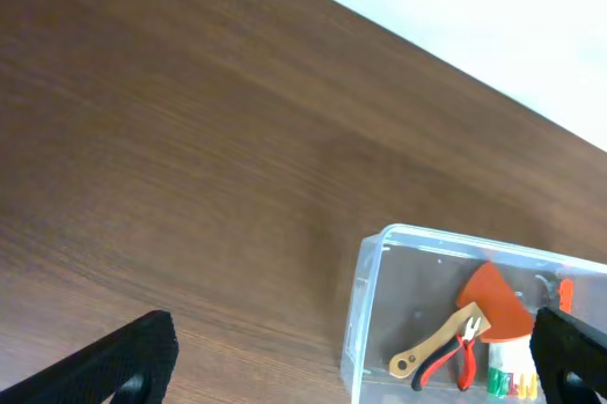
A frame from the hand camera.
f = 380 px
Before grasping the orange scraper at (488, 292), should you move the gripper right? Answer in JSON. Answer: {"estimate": true}
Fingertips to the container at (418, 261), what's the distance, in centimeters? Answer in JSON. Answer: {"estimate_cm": 38.5}
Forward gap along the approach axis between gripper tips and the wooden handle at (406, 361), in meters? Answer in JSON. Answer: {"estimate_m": 0.232}
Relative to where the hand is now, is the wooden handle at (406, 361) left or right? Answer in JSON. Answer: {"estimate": "right"}
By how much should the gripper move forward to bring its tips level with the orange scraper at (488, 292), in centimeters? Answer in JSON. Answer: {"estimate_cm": 29.5}
